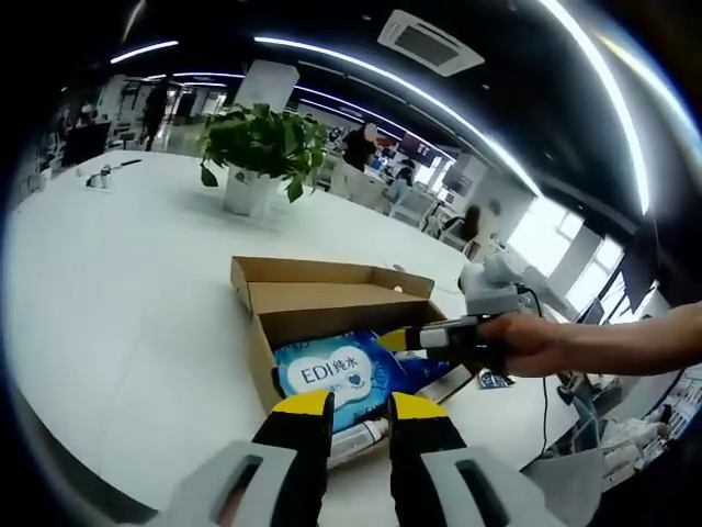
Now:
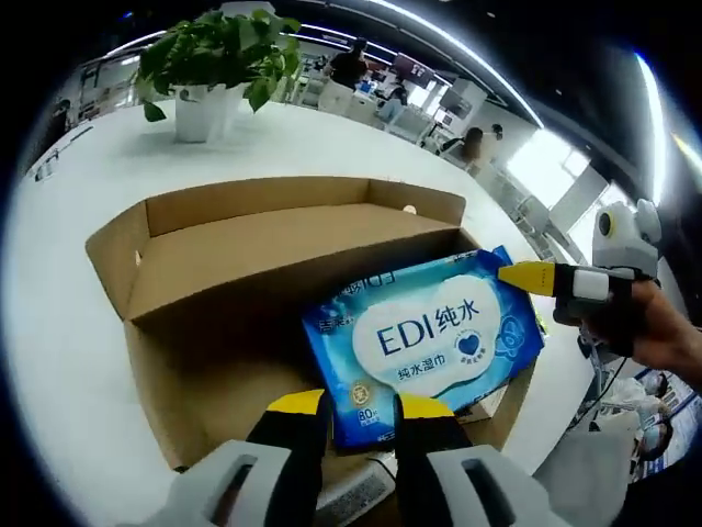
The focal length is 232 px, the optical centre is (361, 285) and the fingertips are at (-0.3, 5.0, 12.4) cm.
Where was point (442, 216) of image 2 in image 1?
[418, 293]
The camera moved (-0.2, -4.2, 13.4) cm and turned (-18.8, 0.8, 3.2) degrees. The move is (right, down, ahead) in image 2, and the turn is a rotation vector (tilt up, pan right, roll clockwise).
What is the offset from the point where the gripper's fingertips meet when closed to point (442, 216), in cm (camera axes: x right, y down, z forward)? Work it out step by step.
In image 1: (418, 293)
Lens distortion: too large to triangulate
Depth by eye ≈ 25.7 cm
Right of the camera ≈ 9.7 cm
Down from the camera ≈ -8.2 cm
From the fingertips = (right, down, depth) - fingertips = (9.7, -8.2, 25.7) - (-0.3, 5.0, 12.4) = (10.0, -13.2, 13.3) cm
Between the fingers? no
